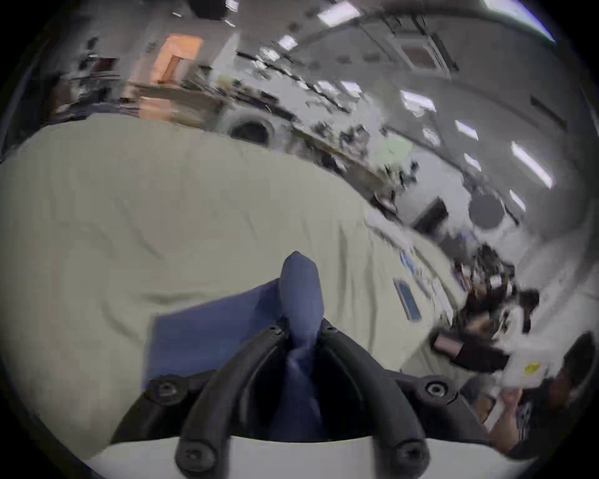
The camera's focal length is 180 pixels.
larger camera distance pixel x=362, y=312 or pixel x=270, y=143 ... Pixel x=270, y=143.
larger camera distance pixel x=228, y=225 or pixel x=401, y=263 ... Pixel x=401, y=263.
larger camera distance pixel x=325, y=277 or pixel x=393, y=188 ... Pixel x=393, y=188.
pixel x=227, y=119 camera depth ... 1123 mm.
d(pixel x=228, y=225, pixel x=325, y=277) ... 223 mm.
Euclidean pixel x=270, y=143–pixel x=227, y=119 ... 433 mm.
